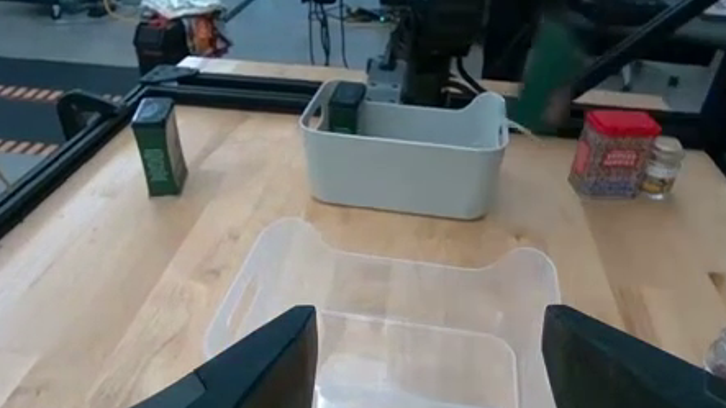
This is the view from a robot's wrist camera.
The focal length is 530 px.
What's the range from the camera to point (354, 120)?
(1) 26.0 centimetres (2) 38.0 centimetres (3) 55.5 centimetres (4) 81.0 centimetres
3
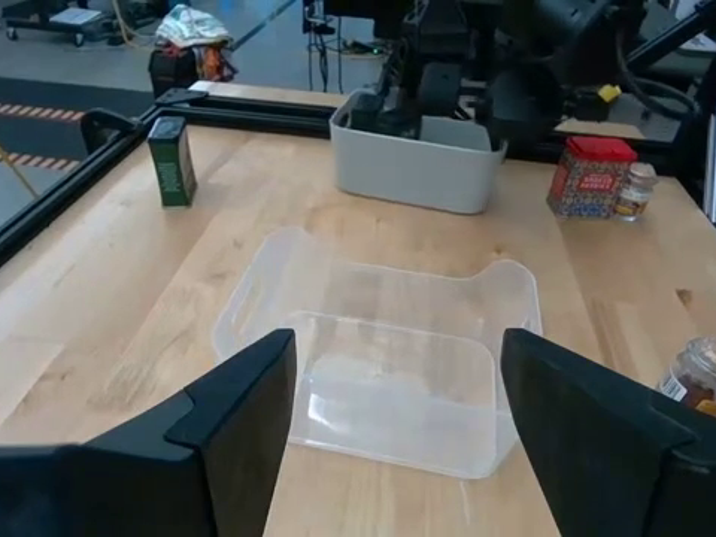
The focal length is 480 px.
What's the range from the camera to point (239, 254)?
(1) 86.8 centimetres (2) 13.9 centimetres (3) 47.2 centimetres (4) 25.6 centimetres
3
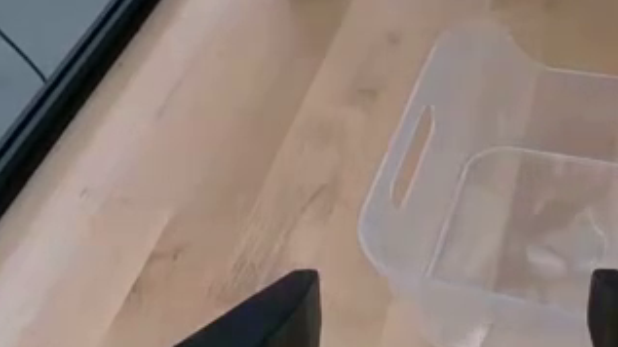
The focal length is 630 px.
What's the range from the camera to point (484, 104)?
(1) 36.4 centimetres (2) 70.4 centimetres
1
